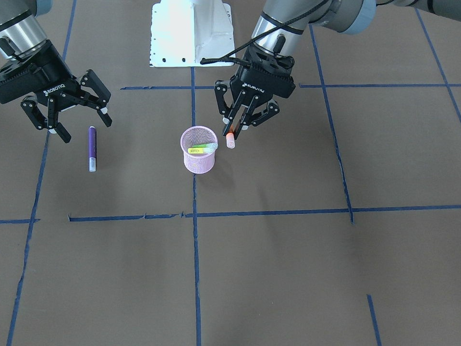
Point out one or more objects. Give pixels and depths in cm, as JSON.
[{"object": "purple highlighter pen", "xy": [92, 142], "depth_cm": 89.6}]
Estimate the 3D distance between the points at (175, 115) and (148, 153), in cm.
14.5
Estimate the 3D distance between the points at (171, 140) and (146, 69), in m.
0.260
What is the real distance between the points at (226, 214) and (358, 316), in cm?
38.0
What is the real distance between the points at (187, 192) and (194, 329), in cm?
32.2
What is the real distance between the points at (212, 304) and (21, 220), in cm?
50.6
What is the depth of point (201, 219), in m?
0.830
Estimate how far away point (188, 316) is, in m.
0.736
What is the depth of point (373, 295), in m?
0.775
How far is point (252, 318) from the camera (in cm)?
74.3
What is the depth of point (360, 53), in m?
1.080
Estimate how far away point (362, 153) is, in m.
0.928
